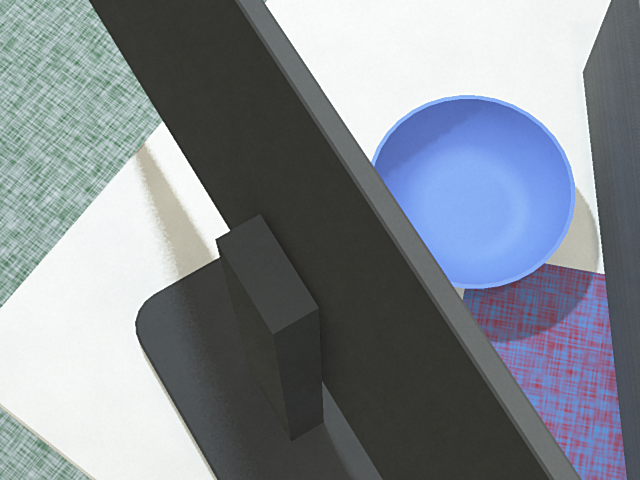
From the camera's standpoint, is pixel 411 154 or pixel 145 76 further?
pixel 411 154

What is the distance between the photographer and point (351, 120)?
952 millimetres

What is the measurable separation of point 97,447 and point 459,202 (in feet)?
0.992

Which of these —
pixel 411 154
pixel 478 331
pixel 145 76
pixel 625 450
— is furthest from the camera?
pixel 411 154

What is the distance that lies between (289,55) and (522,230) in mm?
516

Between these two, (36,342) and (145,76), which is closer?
(145,76)

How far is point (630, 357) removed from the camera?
84.0cm

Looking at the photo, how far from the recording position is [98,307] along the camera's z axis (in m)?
0.907

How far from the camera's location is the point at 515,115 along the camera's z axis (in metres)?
0.913

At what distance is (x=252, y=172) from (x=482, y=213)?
1.180ft

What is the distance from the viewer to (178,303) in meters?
0.895

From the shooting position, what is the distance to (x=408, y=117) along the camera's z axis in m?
0.909

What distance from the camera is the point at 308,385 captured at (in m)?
0.744

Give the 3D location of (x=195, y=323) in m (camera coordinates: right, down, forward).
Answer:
(-0.085, 0.057, 0.890)

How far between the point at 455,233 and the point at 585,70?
0.519 feet

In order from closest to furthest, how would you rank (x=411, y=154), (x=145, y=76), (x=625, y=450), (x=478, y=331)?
(x=478, y=331) → (x=145, y=76) → (x=625, y=450) → (x=411, y=154)

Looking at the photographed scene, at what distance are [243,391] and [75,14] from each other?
98.2 centimetres

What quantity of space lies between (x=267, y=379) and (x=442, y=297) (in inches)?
15.44

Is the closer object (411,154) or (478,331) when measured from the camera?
(478,331)

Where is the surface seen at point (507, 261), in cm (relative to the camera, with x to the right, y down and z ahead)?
(12.9, 1.5, 89.8)

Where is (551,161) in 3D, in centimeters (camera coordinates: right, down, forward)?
(16.1, -5.5, 90.7)

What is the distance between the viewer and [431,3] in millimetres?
983

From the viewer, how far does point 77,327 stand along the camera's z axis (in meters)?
0.902
